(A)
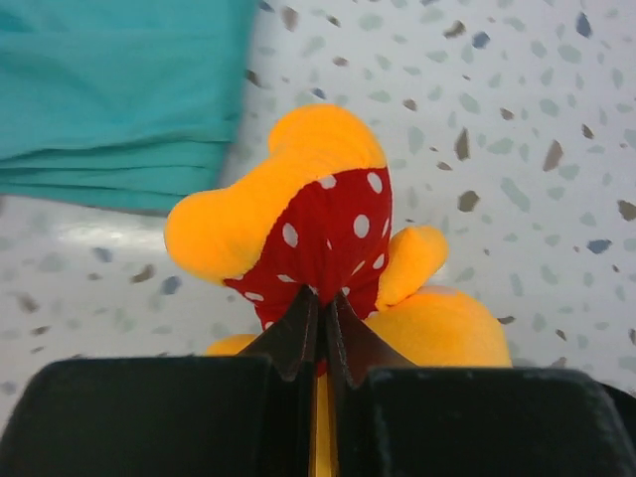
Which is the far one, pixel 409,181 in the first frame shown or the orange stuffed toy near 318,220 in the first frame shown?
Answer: Pixel 409,181 in the first frame shown.
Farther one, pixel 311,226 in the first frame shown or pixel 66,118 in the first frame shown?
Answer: Pixel 66,118 in the first frame shown.
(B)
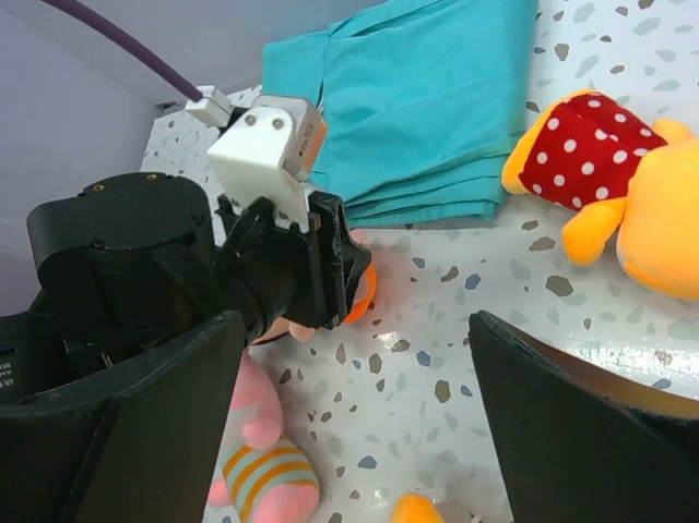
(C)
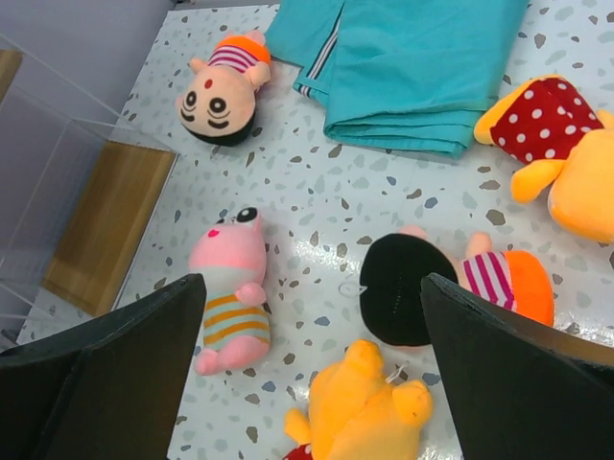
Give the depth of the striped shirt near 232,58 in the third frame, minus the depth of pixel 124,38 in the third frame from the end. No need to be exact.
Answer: 28 cm.
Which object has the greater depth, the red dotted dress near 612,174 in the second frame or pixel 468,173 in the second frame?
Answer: Pixel 468,173 in the second frame.
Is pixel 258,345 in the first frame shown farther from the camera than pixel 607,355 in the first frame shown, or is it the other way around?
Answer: Pixel 607,355 in the first frame shown.
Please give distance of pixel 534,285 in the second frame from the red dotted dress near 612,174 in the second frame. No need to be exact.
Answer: About 11 cm.
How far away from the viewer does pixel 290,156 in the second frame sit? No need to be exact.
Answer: About 23 cm.
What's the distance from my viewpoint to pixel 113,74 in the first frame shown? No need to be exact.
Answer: About 26 cm.
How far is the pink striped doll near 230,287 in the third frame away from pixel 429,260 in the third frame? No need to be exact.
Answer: About 22 cm.
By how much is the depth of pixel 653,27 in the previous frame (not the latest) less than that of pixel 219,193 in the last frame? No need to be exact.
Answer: 21 cm.
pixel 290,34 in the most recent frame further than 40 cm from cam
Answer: Yes.
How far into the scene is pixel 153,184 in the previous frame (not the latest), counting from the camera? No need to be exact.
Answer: About 19 cm.
